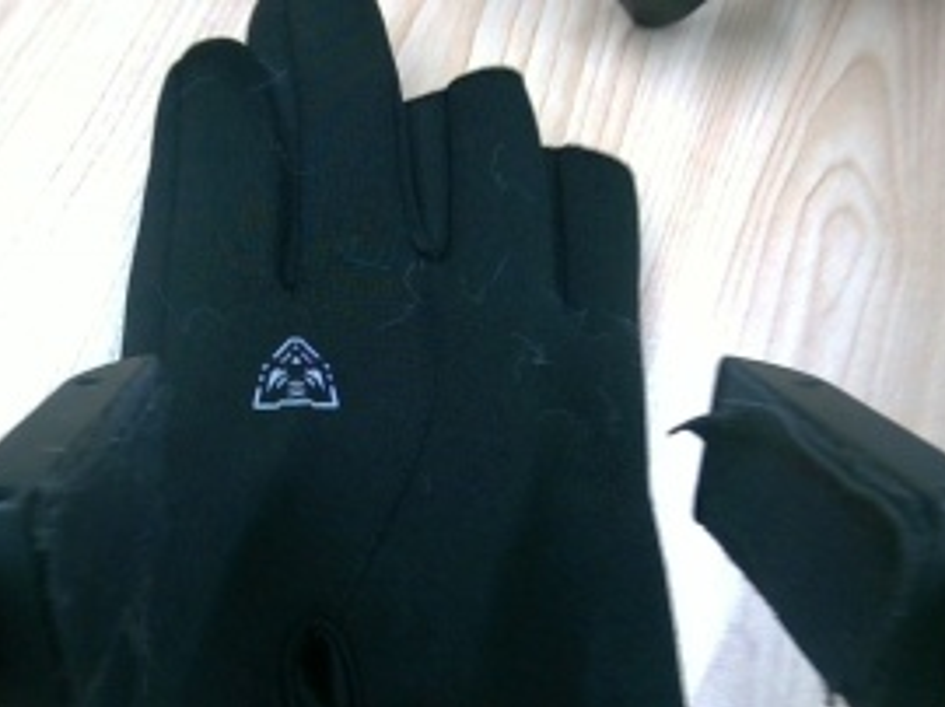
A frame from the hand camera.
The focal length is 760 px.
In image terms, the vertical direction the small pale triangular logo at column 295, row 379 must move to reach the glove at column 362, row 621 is down.
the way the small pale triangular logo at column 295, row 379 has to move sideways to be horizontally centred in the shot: right.
